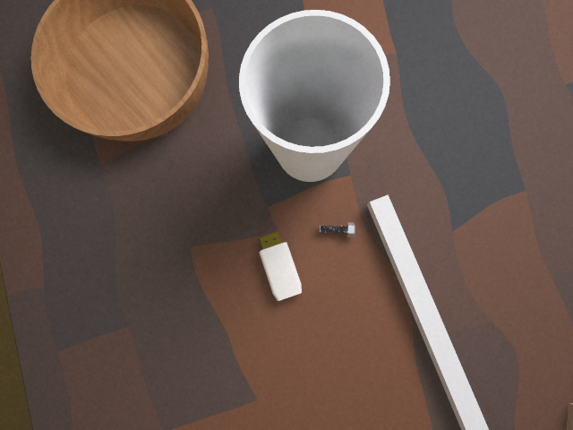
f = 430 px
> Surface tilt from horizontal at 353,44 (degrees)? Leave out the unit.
84
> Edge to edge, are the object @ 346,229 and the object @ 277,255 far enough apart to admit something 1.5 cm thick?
Yes
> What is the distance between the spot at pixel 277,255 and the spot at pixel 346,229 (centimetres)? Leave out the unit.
5.2
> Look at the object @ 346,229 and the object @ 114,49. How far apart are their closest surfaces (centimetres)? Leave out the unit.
12.5
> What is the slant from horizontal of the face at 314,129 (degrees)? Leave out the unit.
0
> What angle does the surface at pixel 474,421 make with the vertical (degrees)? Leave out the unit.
90
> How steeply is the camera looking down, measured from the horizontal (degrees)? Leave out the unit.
82
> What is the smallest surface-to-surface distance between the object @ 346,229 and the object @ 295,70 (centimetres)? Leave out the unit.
3.2
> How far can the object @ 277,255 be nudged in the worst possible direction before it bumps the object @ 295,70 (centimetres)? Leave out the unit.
4.0
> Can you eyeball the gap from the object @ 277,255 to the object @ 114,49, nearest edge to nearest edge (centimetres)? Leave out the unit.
10.2
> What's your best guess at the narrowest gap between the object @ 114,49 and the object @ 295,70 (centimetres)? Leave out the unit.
5.8
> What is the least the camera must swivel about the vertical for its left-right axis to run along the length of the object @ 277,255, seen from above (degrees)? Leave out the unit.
71
